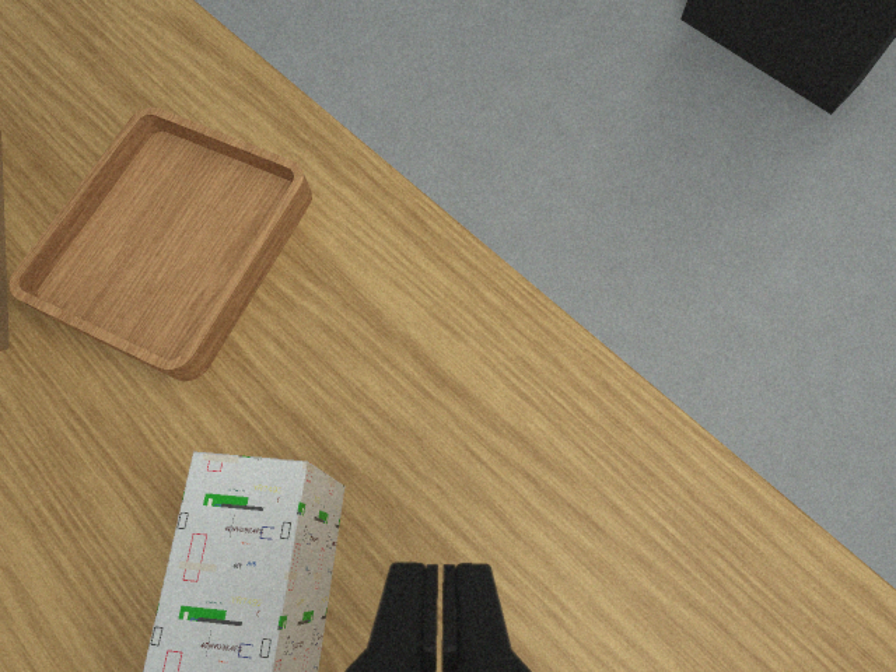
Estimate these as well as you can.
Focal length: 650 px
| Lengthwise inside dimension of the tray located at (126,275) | 17 centimeters |
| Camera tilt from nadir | 21° |
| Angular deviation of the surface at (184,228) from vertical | 90° |
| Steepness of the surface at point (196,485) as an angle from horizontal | 0° |
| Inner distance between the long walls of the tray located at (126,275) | 14 centimeters |
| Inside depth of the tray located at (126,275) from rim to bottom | 2 centimeters |
